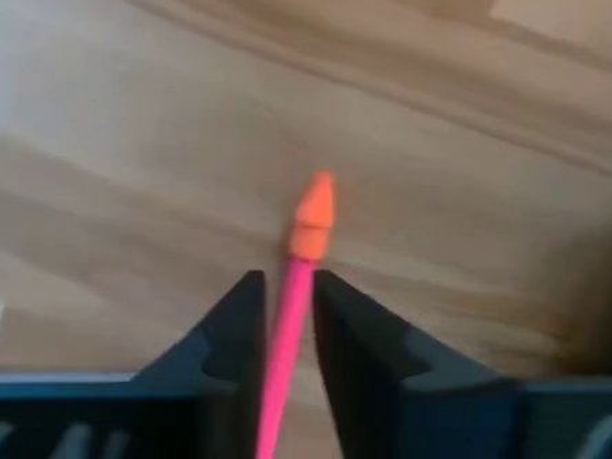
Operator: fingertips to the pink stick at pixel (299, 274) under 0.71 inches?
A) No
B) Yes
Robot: A
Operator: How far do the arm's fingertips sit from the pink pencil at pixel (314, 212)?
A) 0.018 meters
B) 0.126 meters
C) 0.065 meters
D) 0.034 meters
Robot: D
